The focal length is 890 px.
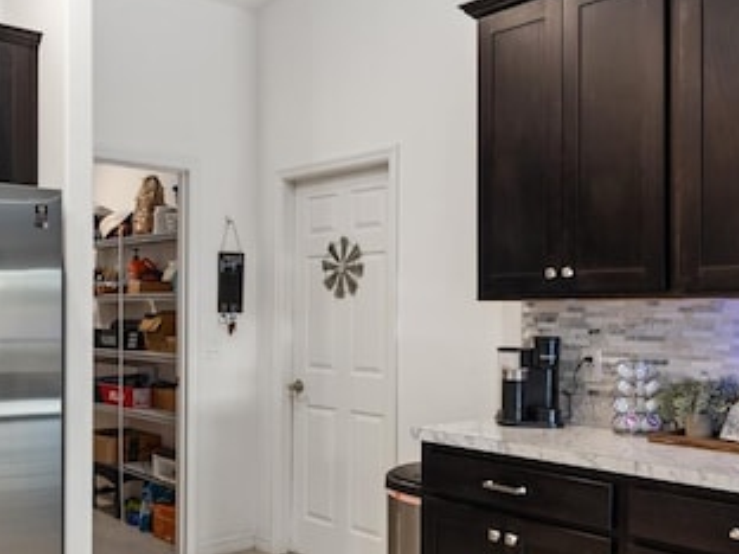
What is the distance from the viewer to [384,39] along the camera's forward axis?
4347mm

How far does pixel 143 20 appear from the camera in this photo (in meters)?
4.69

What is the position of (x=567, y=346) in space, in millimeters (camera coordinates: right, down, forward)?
(766, 275, 3510)

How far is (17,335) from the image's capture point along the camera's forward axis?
130 inches

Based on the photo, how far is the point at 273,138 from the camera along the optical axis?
5.00 m

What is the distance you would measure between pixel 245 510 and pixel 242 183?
1865mm

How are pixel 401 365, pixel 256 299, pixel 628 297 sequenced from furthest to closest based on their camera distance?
pixel 256 299 > pixel 401 365 > pixel 628 297

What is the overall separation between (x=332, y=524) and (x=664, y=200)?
8.53ft

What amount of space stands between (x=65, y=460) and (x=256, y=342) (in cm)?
166

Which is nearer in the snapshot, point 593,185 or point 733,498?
point 733,498

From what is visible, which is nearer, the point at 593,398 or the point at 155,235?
the point at 593,398

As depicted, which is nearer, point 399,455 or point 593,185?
point 593,185

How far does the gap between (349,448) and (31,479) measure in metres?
1.71

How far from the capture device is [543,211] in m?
3.18

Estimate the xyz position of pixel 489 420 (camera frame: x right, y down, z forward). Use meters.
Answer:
(0.47, 0.57, 3.56)

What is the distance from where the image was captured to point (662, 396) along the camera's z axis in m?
3.09

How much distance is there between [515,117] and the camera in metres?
3.27

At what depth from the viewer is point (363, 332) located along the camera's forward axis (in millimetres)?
4485

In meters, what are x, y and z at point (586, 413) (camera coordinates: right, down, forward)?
(0.82, 0.52, 3.43)

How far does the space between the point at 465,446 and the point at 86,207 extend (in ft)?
5.97

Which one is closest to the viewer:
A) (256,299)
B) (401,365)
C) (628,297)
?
(628,297)

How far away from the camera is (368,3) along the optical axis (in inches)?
175

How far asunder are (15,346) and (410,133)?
2.00 meters
